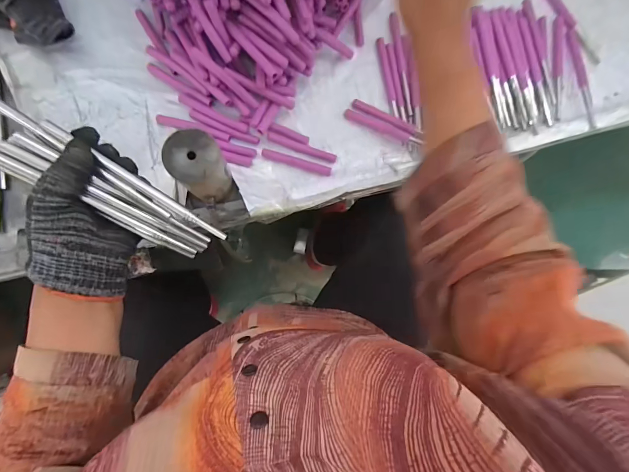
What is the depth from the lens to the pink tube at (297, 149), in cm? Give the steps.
Opposite edges: (266, 135), (336, 160)
Real size parallel to the image plane ≈ 11.1 cm
Apparent size = √((336 − 266)² + (160 − 135)²) = 74 px
Focal length ≈ 320 px
Distance from the camera = focal length × real size / apparent size = 320 × 11.1 / 74 = 48.0 cm
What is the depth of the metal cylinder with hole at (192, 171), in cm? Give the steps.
Opposite edges: (169, 136), (229, 193)
Real size parallel to the image plane ≈ 10.6 cm
Apparent size = √((229 − 169)² + (193 − 136)²) = 83 px
Distance from the camera = focal length × real size / apparent size = 320 × 10.6 / 83 = 40.9 cm
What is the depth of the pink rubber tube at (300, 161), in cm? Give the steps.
Opposite edges: (261, 153), (331, 172)
Real size parallel to the image plane ≈ 11.0 cm
Apparent size = √((331 − 261)² + (172 − 153)²) = 73 px
Distance from the camera = focal length × real size / apparent size = 320 × 11.0 / 73 = 48.2 cm
